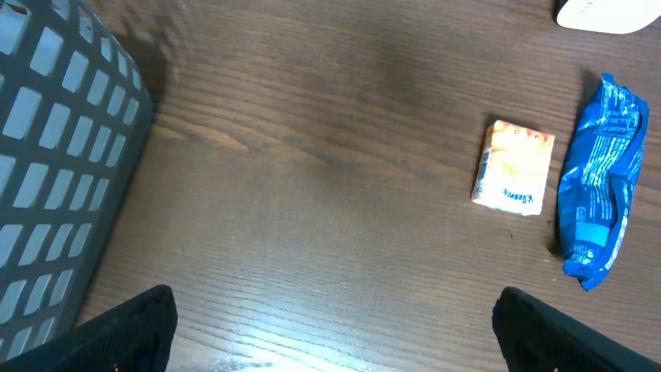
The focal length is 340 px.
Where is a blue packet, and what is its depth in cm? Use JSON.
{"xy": [604, 159], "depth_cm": 30.1}
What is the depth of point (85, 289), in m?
0.299
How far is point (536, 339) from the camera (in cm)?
7.7
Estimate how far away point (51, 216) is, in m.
0.216
